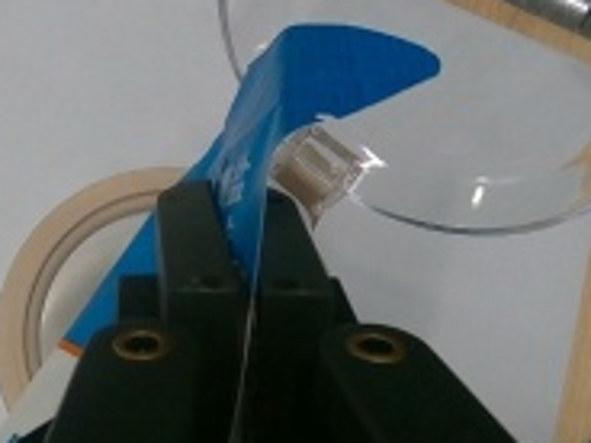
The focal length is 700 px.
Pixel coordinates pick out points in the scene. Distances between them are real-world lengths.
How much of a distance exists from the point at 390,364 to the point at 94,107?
21.0 cm

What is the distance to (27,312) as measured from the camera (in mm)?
143

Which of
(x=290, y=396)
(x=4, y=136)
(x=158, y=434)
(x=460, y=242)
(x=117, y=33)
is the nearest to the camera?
(x=158, y=434)

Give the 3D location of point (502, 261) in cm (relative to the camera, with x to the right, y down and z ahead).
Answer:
(8.2, 1.7, 30.0)

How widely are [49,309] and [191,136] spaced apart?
0.130 meters

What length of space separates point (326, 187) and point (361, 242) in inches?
5.22

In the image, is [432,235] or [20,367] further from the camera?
[432,235]

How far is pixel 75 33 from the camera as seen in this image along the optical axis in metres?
0.266

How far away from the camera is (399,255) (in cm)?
28.4

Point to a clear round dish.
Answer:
[521, 113]

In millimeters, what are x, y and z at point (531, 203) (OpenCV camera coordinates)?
(44, -3, 141)

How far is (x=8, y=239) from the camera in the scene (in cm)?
23.5

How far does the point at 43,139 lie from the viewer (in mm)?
250

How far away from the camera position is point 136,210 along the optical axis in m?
0.159

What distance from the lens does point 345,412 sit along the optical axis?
7.1 centimetres

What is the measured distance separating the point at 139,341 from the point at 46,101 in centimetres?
20.1

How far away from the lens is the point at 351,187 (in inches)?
5.95

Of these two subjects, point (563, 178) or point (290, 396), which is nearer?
point (290, 396)
